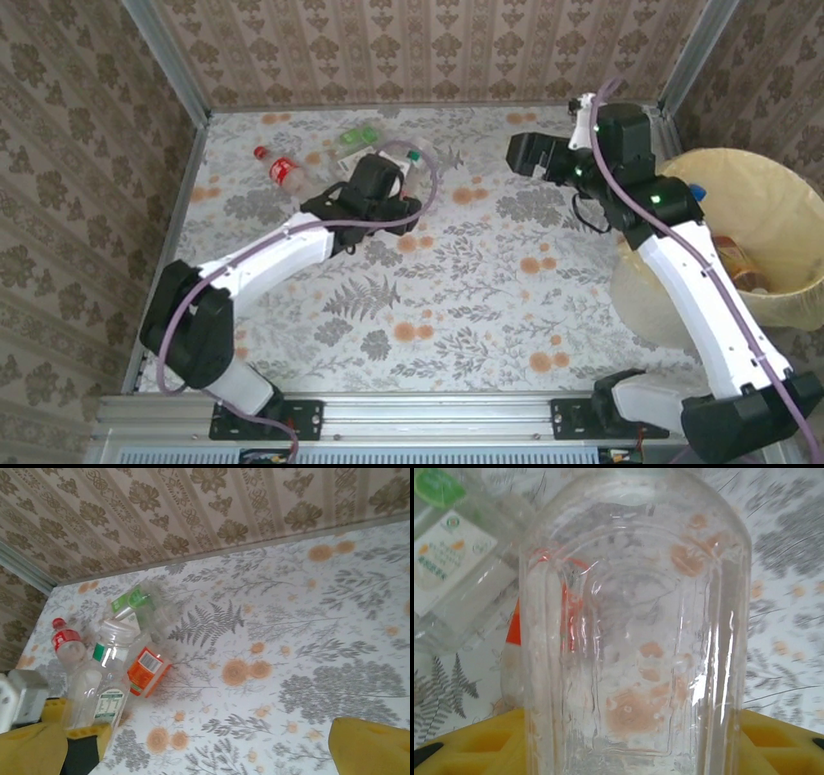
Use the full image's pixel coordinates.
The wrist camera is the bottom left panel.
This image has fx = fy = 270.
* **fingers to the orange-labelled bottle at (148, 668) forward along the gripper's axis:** 12.3 inches
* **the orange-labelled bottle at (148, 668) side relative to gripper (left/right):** left
